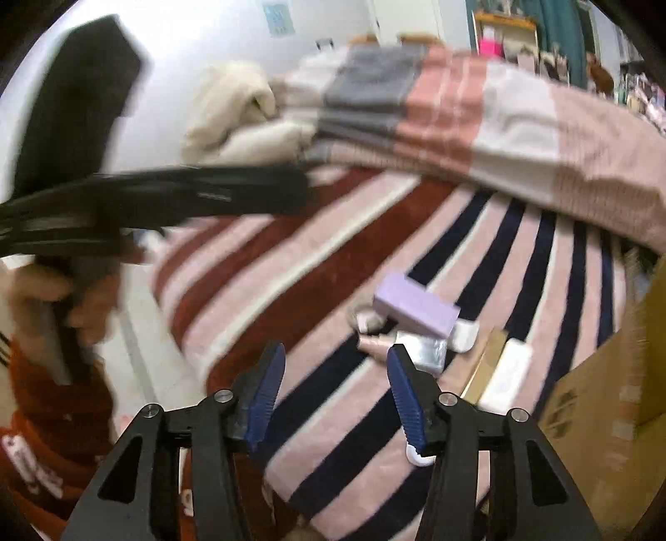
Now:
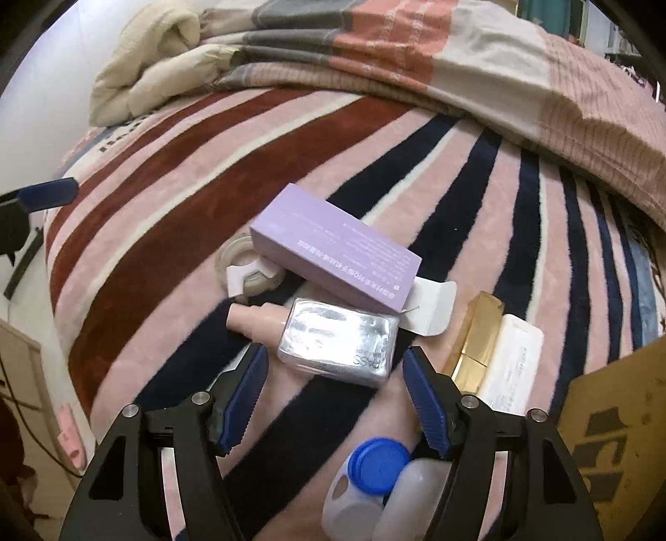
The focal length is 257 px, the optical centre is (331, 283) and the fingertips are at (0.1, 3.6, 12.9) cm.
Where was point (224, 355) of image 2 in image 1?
[352, 365]
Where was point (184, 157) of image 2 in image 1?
[294, 228]
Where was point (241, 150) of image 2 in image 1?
[342, 230]
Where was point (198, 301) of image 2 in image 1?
[336, 334]
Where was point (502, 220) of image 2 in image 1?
[516, 279]
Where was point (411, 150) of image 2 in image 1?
[457, 231]
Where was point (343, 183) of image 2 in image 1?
[416, 263]
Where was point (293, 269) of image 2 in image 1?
[392, 317]
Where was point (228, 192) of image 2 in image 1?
[343, 266]
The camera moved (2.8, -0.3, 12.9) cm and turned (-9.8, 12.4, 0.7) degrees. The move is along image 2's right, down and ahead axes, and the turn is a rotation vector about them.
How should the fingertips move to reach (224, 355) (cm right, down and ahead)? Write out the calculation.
In image 1: (352, 365)
Lens distortion: too large to triangulate
Depth ≈ 13.0 cm
Right of the camera ≈ -5.9 cm
Down from the camera ≈ 4.0 cm
Offset = (right, down, depth) − fingertips = (-5.9, 4.0, 13.0) − (0.1, 3.6, 12.9) = (-6.0, 0.4, 0.1) cm
Would closing now pinch that exact spot? no
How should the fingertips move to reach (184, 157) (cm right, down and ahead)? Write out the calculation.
In image 1: (294, 228)
Lens distortion: too large to triangulate
Depth ≈ 23.3 cm
Right of the camera ≈ -16.9 cm
Down from the camera ≈ -14.5 cm
Offset = (right, down, depth) − fingertips = (-16.9, -14.5, 23.3) − (0.1, 3.6, 12.9) = (-17.0, -18.1, 10.4) cm
Would closing now pinch that exact spot? no
